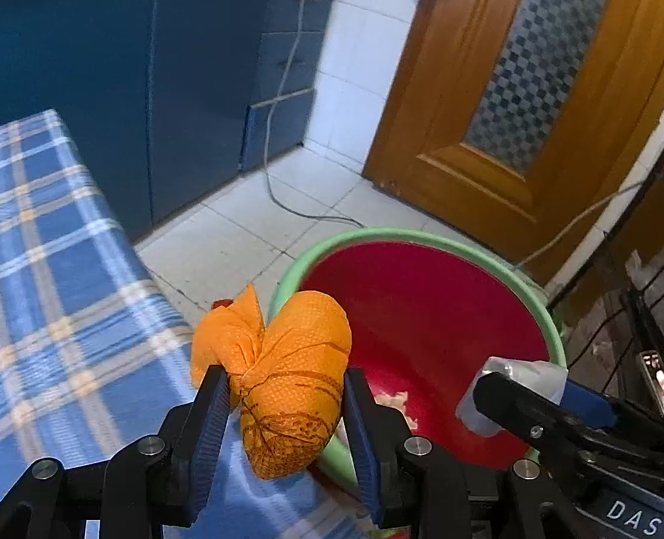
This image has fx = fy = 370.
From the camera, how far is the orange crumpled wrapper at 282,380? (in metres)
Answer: about 0.103 m
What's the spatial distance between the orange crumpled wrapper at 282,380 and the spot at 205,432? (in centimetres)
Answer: about 2.8 cm
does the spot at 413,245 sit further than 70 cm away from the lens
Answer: no
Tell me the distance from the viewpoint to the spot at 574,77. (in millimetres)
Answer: about 843 mm
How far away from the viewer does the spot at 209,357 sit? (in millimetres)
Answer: about 119 mm
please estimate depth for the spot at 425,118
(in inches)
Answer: about 44.8 in
